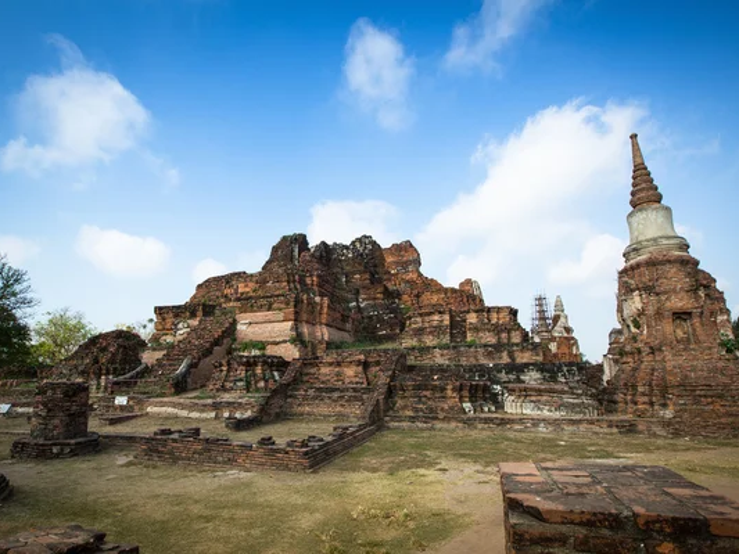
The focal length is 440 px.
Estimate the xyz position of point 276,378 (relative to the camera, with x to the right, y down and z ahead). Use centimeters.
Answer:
(-285, 314, 1362)

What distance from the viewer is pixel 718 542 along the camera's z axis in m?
2.31

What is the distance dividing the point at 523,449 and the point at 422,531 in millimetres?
4387

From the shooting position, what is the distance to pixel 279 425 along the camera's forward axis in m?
11.1

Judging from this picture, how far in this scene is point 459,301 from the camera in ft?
72.1

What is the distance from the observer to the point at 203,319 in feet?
62.0

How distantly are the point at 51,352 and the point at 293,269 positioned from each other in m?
28.7

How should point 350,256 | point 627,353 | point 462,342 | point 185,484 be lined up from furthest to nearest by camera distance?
point 350,256
point 462,342
point 627,353
point 185,484

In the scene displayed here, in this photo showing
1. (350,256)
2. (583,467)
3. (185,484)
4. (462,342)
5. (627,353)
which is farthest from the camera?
(350,256)

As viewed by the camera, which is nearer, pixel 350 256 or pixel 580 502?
pixel 580 502

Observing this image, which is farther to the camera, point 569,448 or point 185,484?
point 569,448

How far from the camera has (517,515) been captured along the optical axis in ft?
8.54

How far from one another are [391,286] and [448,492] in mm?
24152

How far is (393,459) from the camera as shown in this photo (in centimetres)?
741

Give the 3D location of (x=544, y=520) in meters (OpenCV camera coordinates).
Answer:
(0.98, 1.37, 2.51)

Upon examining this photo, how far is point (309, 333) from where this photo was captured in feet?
57.8

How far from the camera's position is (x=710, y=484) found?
18.2 ft

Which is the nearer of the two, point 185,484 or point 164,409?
point 185,484

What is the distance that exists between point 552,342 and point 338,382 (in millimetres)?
13531

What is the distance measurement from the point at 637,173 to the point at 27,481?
14.6m

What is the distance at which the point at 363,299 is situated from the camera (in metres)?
26.0

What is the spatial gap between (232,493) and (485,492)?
317cm

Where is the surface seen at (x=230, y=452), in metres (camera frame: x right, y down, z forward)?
(-2.26, 2.87, 7.24)
